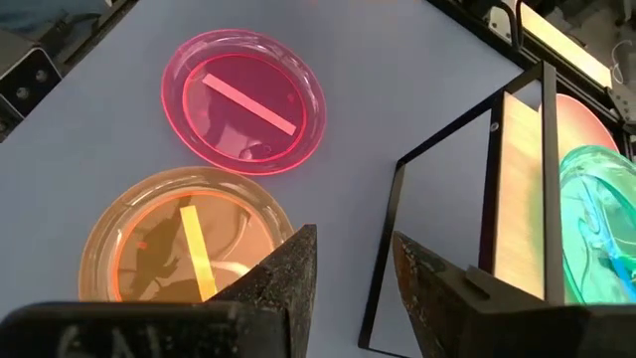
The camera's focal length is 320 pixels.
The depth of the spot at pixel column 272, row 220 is 11.3 in.
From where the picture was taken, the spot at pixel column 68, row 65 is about 10.2 in away.
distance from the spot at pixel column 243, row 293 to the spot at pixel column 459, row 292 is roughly 1.7 in
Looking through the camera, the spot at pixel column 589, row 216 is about 9.0 in away.
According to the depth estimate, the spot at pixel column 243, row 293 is 2.4 in from the camera.
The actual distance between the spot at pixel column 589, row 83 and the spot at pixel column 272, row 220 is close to 25.6 in.
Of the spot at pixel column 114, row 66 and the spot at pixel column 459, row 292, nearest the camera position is the spot at pixel column 459, row 292.
